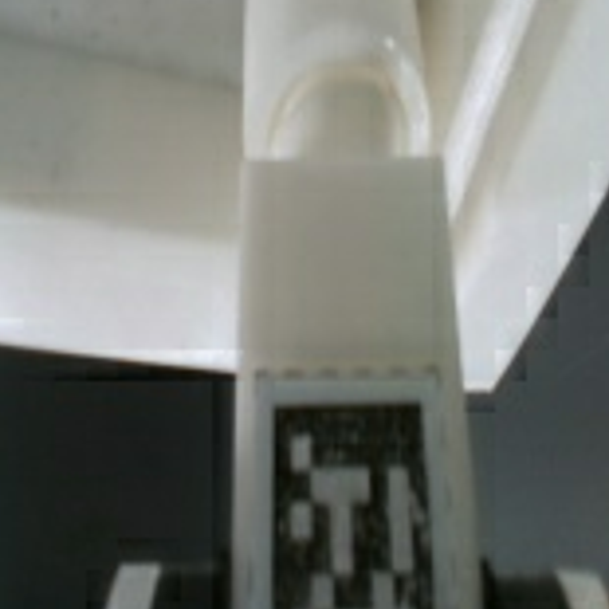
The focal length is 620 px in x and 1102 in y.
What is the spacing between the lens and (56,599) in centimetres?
28.2

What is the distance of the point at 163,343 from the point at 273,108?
0.163 feet

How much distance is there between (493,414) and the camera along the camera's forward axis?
21.6 cm

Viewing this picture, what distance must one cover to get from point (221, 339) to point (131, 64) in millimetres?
38

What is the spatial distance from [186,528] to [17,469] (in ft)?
0.210

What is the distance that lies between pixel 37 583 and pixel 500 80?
24.2cm

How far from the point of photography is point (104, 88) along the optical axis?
128 mm

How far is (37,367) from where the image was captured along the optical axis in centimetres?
19.1

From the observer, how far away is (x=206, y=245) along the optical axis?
12.2cm

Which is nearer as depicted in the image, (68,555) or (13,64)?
(13,64)

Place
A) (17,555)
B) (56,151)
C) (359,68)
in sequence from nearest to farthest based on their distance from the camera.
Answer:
(359,68)
(56,151)
(17,555)

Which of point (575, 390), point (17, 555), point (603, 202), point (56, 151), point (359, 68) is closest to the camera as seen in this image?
point (359, 68)

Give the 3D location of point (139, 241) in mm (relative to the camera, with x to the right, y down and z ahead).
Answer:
(-32, -7, 120)

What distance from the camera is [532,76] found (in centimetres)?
10.4

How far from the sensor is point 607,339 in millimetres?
196

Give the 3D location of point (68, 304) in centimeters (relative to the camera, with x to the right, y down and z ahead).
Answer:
(-4.8, 0.0, 12.8)

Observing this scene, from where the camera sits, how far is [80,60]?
0.424 feet

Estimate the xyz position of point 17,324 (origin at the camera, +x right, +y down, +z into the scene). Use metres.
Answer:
(-0.060, 0.002, 0.131)

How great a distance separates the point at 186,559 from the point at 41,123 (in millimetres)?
166

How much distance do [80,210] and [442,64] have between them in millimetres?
70

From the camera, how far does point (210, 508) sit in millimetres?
244

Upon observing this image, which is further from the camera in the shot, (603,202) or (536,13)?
(603,202)

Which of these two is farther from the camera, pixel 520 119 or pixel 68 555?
pixel 68 555
